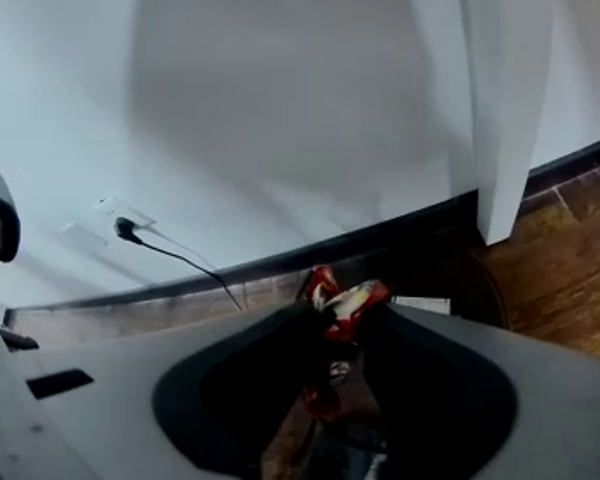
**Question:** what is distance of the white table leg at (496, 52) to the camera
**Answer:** 129 millimetres.

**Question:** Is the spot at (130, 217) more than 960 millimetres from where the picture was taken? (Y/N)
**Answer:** N.

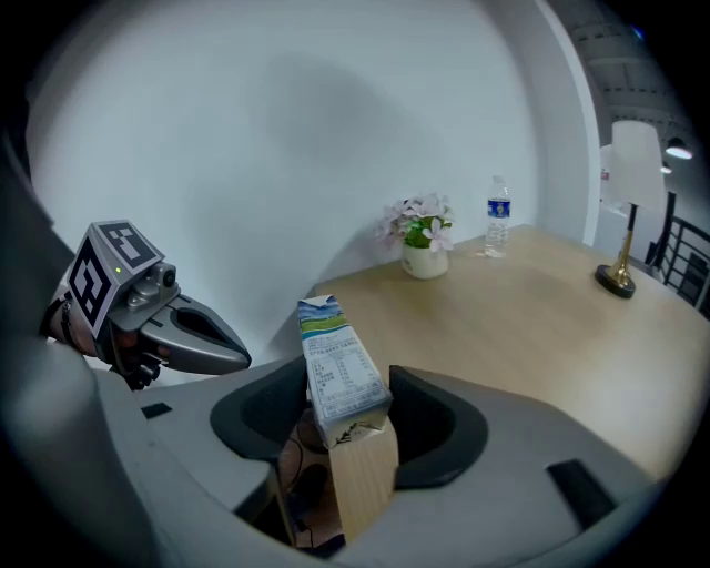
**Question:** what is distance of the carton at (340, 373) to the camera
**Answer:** 84 millimetres.

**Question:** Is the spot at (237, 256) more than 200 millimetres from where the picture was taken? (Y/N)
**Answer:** Y.

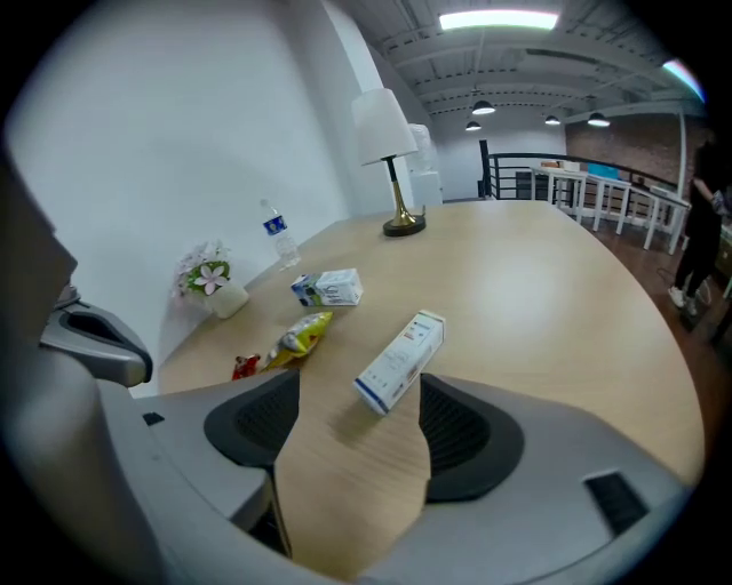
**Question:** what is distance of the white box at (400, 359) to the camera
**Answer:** 146 millimetres.

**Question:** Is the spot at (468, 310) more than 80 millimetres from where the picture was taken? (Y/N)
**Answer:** Y.

